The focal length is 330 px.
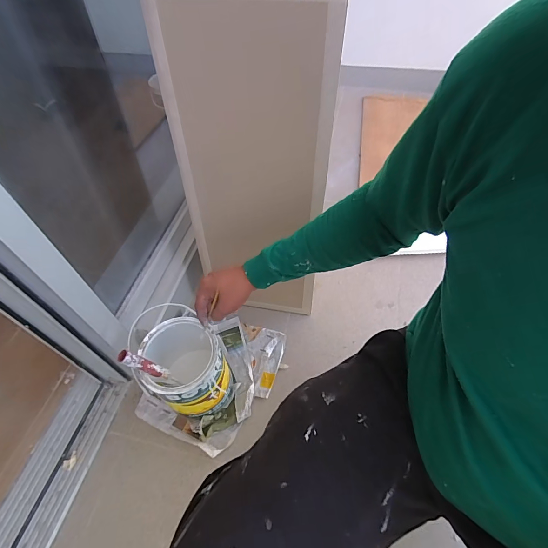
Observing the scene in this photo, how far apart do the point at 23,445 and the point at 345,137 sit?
1.545 metres

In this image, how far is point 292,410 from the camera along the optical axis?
38.2cm

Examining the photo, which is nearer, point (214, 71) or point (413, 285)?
point (214, 71)

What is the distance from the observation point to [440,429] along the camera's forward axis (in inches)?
12.95

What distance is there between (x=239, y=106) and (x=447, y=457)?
2.106ft

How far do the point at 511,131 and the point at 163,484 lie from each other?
0.844 m

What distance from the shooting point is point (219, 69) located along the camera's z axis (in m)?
0.567

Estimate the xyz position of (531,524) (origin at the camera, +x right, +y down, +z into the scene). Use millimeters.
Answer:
(212, 206, 270)

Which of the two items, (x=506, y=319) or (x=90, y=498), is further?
(x=90, y=498)

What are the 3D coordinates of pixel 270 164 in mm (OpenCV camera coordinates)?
(-9, -253, 758)

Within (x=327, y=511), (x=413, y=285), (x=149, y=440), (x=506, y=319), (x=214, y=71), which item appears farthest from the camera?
(x=413, y=285)

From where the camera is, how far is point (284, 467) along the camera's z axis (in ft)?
1.068

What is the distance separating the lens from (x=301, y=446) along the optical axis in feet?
1.118

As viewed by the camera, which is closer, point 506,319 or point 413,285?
point 506,319

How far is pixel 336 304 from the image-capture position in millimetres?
970

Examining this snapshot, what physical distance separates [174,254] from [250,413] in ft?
1.468

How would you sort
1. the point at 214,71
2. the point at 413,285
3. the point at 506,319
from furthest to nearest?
the point at 413,285
the point at 214,71
the point at 506,319

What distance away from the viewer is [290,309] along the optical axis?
950 millimetres

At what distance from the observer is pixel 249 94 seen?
62.6 cm

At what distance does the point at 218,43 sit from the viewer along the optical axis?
52.6 centimetres

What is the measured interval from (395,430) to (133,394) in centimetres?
68.3

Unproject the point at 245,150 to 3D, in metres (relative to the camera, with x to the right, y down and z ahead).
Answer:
(-0.061, -0.270, 0.716)

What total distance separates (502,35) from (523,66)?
2.6 centimetres
